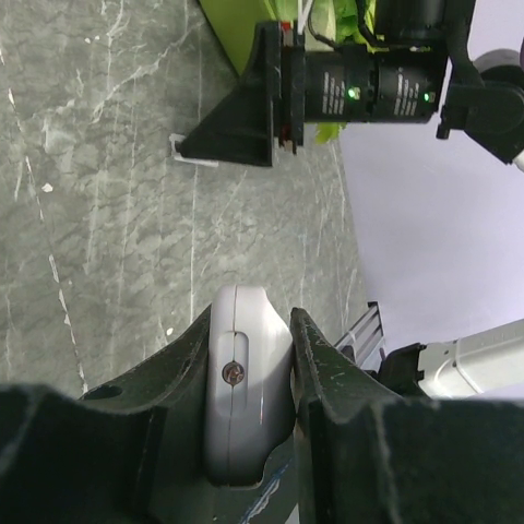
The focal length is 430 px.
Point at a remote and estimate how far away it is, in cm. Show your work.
Location: (248, 382)
Endpoints: (245, 485), (256, 287)
Size in pixels = sqrt((256 - 245)^2 + (485 - 287)^2) = 198 px
True size ≈ 4.7 cm
Distance = focal length * true size / size in pixels = 430 * 4.7 / 198 = 10.2 cm
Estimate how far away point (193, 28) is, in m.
0.42
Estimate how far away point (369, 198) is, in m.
0.81
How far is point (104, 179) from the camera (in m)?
0.31
